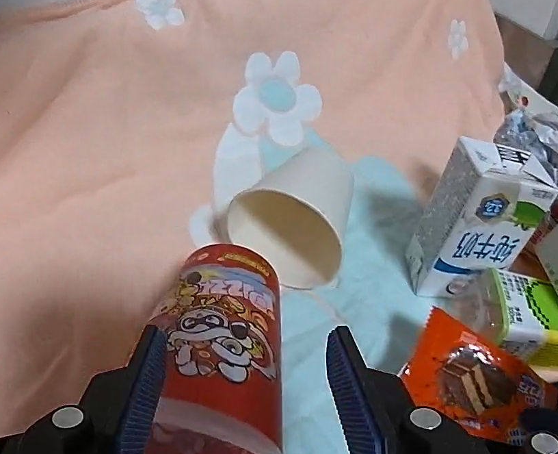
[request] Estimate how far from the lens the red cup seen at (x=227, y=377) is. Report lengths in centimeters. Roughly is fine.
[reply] 14 cm
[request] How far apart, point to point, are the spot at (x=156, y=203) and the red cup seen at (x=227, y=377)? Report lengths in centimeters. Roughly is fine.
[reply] 18 cm
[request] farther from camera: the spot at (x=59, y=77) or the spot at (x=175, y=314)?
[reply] the spot at (x=59, y=77)
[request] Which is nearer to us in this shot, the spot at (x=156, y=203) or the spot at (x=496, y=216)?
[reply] the spot at (x=496, y=216)
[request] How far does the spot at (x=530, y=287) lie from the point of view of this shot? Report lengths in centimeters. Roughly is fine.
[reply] 25 cm
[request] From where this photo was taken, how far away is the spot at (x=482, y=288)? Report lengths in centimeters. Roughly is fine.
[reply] 25 cm
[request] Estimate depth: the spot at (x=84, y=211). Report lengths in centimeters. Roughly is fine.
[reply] 27 cm
